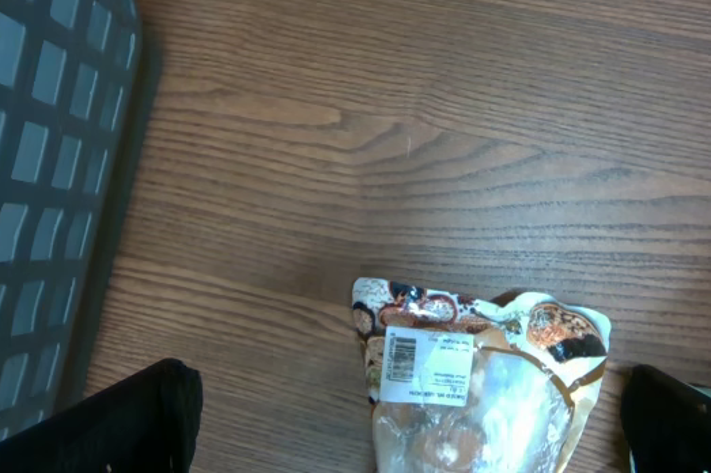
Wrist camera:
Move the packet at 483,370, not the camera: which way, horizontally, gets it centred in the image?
left
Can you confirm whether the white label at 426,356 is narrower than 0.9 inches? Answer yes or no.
No
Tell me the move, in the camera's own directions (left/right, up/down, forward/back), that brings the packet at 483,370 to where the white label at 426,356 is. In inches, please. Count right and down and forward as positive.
-1.3, -0.4, -0.3
